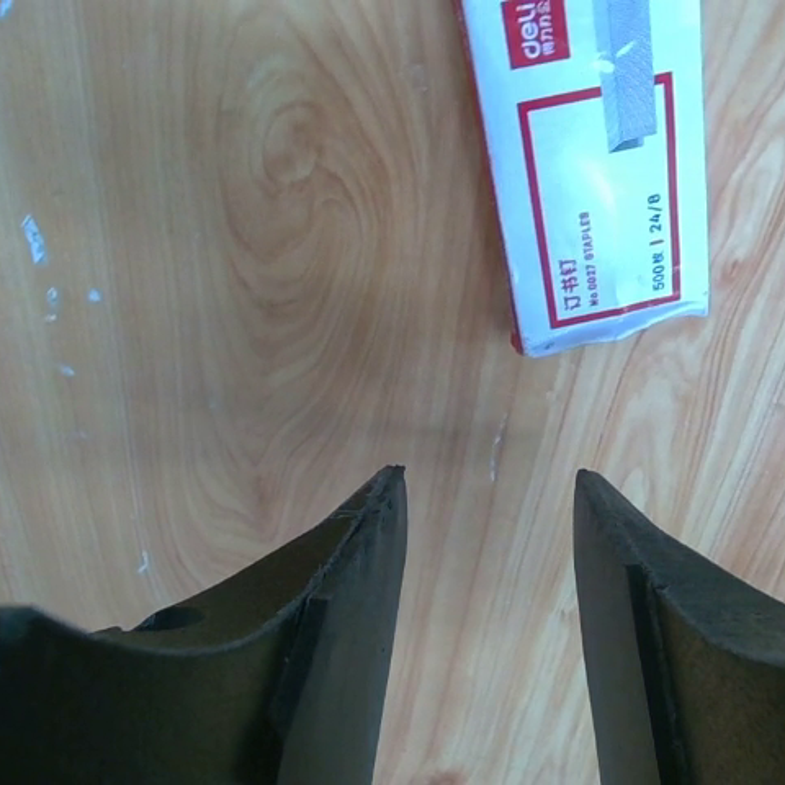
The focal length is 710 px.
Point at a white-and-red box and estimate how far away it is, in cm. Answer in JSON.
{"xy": [586, 64], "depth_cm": 11.5}
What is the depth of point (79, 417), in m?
0.147
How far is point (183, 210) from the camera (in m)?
0.129
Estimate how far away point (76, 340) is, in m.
0.139
